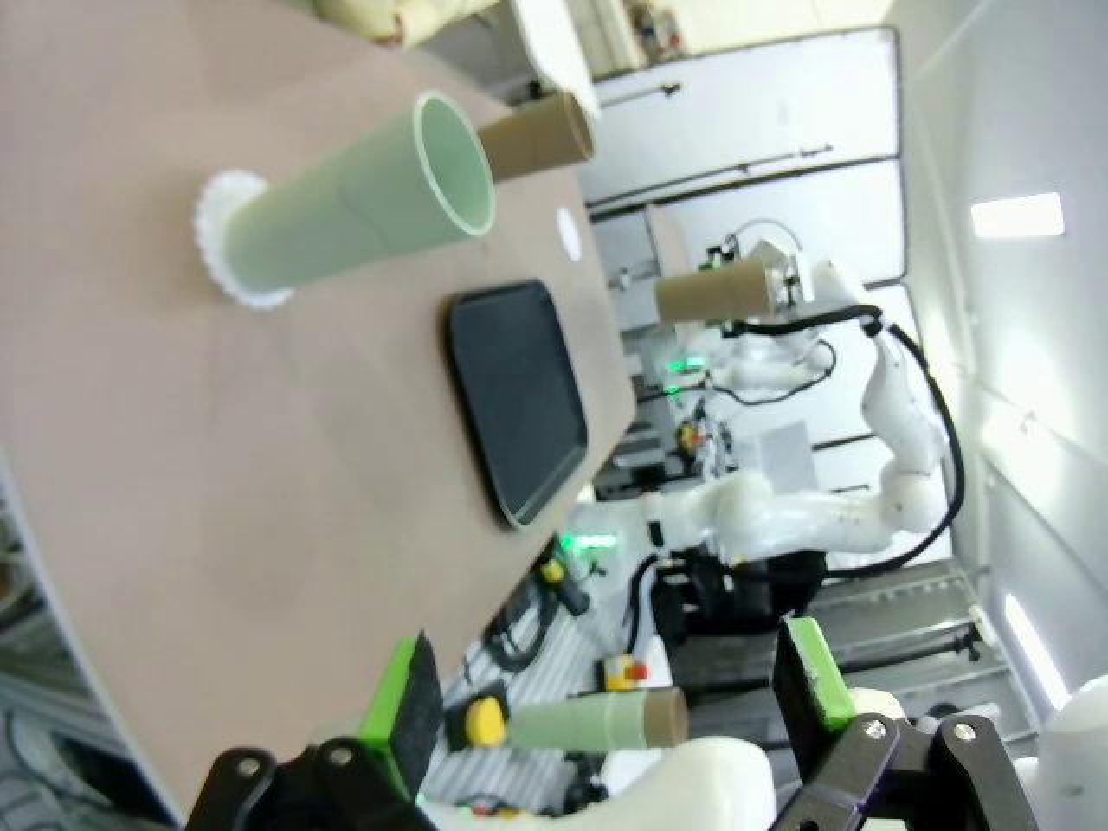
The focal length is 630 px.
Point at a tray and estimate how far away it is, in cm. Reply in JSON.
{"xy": [521, 399], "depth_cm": 76.0}
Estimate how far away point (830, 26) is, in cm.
358.0
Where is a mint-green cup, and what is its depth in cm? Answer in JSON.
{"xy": [357, 210], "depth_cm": 31.9}
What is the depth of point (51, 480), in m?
0.229
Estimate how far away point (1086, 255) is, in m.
2.086
